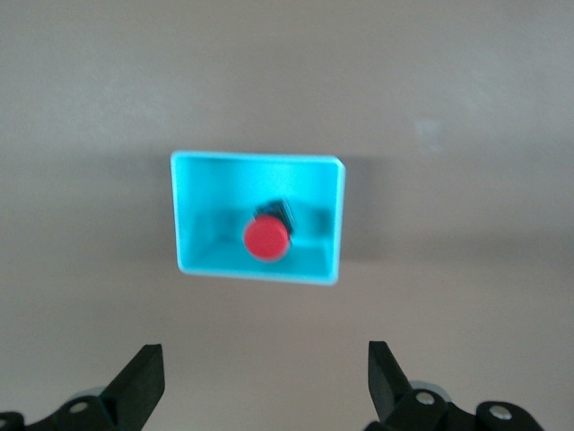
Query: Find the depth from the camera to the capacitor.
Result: not visible
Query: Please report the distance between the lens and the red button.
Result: 0.293 meters
